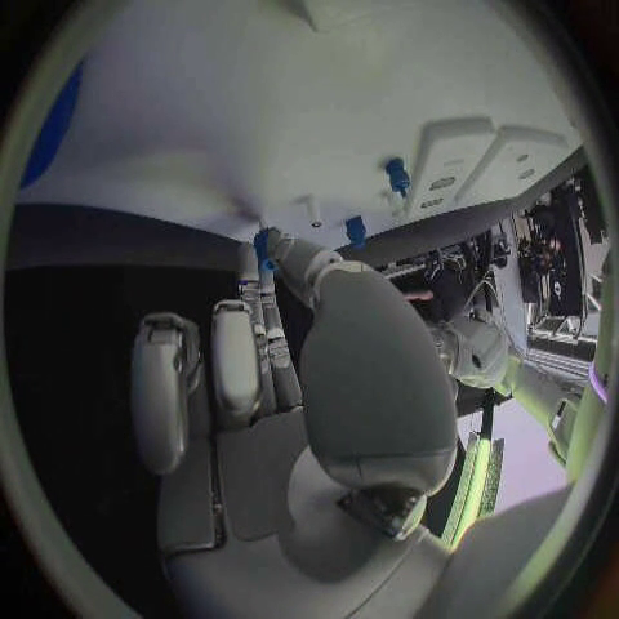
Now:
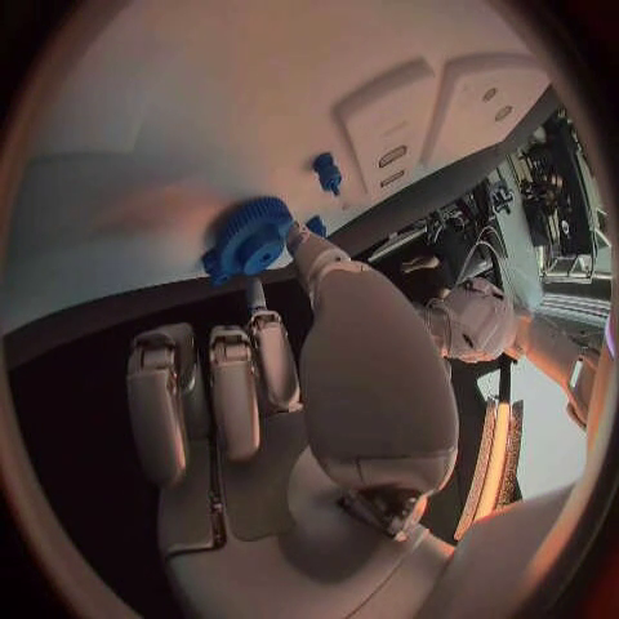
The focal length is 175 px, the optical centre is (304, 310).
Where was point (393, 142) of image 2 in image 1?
[448, 172]
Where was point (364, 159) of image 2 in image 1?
[425, 177]
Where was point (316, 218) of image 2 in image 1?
[358, 218]
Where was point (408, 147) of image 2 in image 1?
[455, 180]
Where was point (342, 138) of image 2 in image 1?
[418, 153]
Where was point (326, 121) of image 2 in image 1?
[417, 135]
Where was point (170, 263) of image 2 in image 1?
[223, 204]
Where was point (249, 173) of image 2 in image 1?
[347, 144]
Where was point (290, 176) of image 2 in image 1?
[369, 166]
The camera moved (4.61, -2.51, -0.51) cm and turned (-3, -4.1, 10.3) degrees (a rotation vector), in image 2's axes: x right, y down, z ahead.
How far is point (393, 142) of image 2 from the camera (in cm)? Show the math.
In image 1: (448, 172)
Lens distortion: too large to triangulate
Depth by eye ≈ 8.8 cm
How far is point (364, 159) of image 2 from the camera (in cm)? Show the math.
In image 1: (425, 177)
Lens distortion: too large to triangulate
Depth by eye ≈ 10.0 cm
